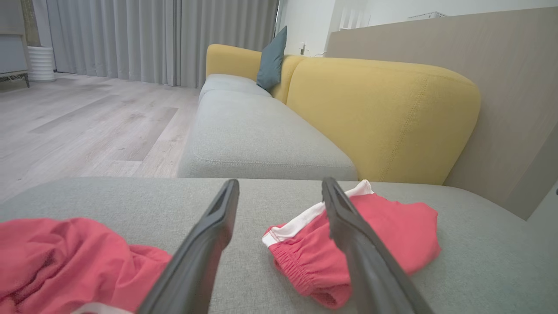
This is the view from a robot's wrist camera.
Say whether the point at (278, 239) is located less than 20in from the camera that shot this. yes
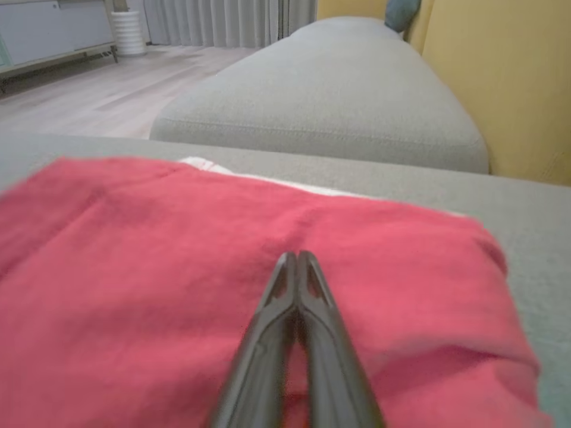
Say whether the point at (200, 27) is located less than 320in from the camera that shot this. yes
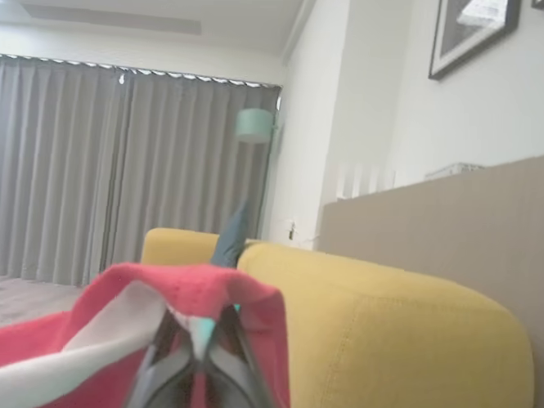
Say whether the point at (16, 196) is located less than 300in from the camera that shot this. yes
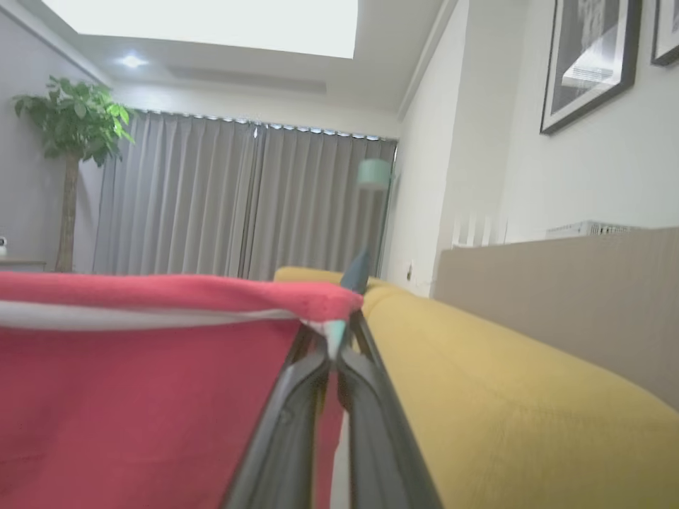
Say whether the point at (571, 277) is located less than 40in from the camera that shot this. yes
